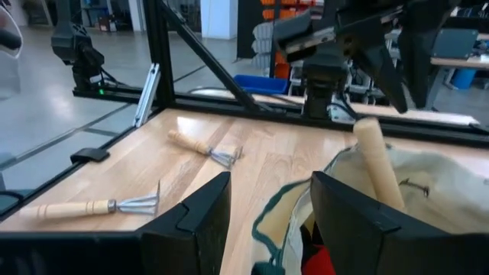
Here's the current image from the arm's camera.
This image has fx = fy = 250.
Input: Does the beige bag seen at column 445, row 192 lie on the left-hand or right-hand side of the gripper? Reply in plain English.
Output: Relative to the end effector, the beige bag seen at column 445, row 192 falls on the right.
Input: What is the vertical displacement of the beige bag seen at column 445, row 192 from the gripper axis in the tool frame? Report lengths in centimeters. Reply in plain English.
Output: Seen from the wrist camera, the beige bag seen at column 445, row 192 sits off the gripper axis vertically, at 4.7cm down.
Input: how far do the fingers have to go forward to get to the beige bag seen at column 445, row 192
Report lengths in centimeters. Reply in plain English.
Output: Along where the gripper points, the separation between its tips and the beige bag seen at column 445, row 192 is 6.4cm.
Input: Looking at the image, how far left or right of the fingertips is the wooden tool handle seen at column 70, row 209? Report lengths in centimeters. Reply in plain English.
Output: The lateral move that lines the hand up with the wooden tool handle seen at column 70, row 209 is 21.8cm left.
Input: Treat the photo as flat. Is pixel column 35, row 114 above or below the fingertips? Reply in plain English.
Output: In the photo, pixel column 35, row 114 is above the fingertips.
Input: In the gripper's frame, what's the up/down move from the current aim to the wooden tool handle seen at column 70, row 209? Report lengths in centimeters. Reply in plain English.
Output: From the hand camera's perspective, the wooden tool handle seen at column 70, row 209 is offset from the gripper centerline by 12.4cm down.
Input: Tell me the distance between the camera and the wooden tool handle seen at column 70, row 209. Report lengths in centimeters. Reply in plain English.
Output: The camera's distance to the wooden tool handle seen at column 70, row 209 comes out to 28.9cm.
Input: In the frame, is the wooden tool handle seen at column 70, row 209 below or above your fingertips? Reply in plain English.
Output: The wooden tool handle seen at column 70, row 209 appears below the fingertips in the frame.
